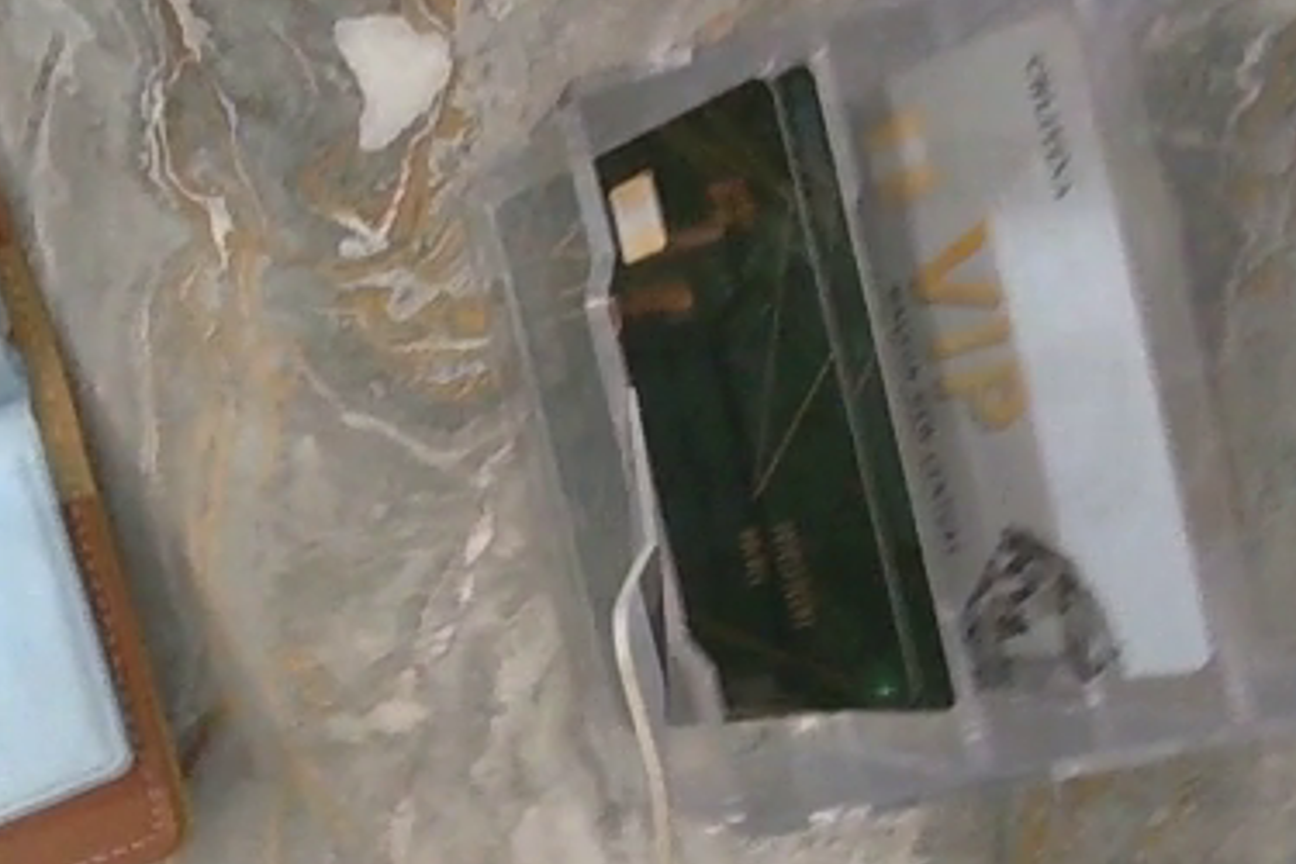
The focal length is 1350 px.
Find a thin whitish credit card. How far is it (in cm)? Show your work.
Location: (1021, 343)
Edges: (911, 387), (1145, 338)
Span in pixels = sqrt((1145 - 911)^2 + (387 - 338)^2) = 239 px
Real span: about 3.0 cm
Depth = focal length * real span / span in pixels = 1350 * 3.0 / 239 = 16.9 cm
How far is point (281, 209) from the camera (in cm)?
21.9
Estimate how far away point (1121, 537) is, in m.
0.176
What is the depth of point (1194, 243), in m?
0.226
